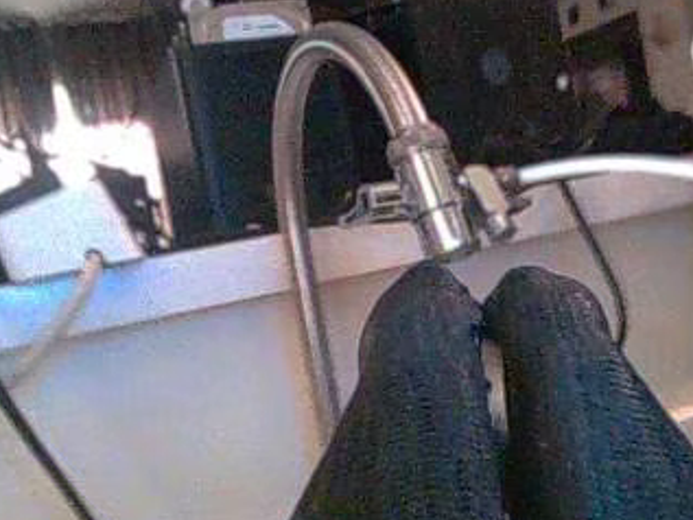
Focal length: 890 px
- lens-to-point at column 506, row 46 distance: 69 cm.
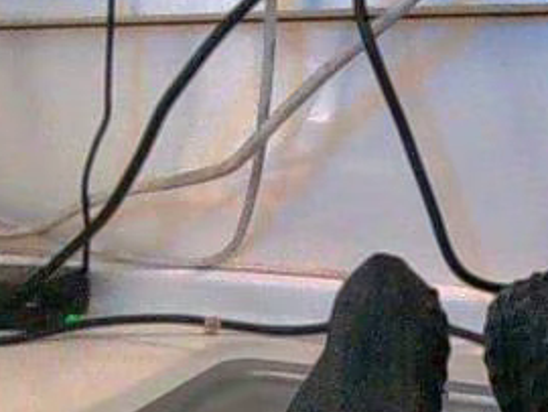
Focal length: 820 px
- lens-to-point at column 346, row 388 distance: 7 cm.
